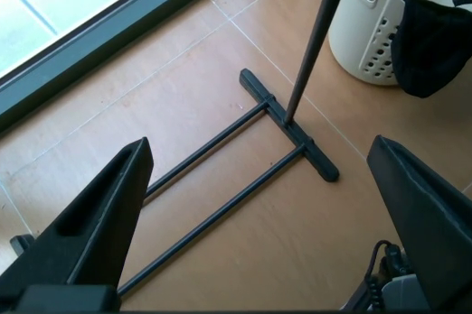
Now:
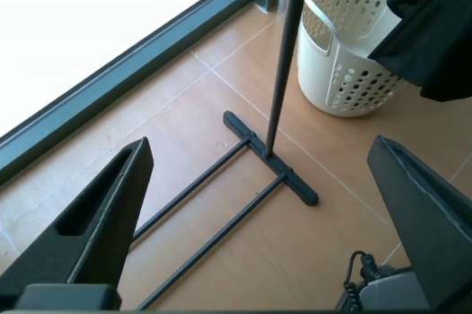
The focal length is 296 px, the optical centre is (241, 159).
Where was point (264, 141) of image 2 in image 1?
[284, 107]
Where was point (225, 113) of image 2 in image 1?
[242, 71]
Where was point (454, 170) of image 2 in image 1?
out of view
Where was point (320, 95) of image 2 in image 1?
[354, 57]
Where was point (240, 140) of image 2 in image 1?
[258, 103]
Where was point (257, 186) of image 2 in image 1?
[272, 155]
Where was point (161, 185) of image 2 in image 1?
[167, 148]
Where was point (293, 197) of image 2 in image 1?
[311, 170]
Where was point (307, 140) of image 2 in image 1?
[333, 108]
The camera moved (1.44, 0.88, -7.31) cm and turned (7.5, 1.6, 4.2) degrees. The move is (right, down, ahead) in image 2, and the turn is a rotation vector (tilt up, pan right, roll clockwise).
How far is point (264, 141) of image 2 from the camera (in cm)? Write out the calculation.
Same point in image 1: (284, 107)
Lens distortion: small
Without the rotation = (284, 107) rotated by (-7.5, -1.6, -4.2) degrees = (273, 144)
Parallax in x = 273 - 264 = 9 px, too small to triangulate
Depth by eye ~ 81.0 cm
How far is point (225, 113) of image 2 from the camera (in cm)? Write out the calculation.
Same point in image 1: (242, 71)
Lens distortion: small
Without the rotation = (242, 71) rotated by (-7.5, -1.6, -4.2) degrees = (229, 112)
Parallax in x = 229 - 225 = 4 px, too small to triangulate
Depth by eye ~ 81.5 cm
